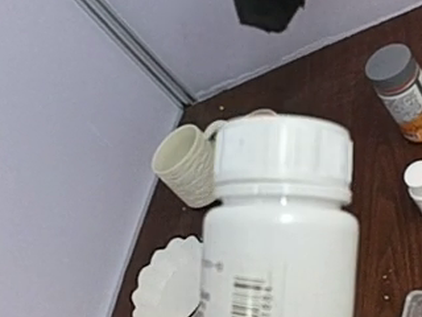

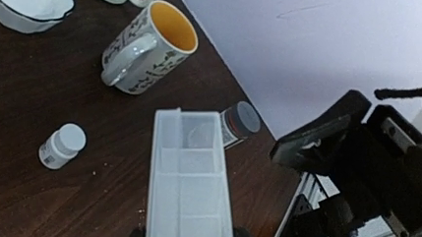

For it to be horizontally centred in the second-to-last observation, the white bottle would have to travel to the left.
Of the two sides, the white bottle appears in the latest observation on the left.
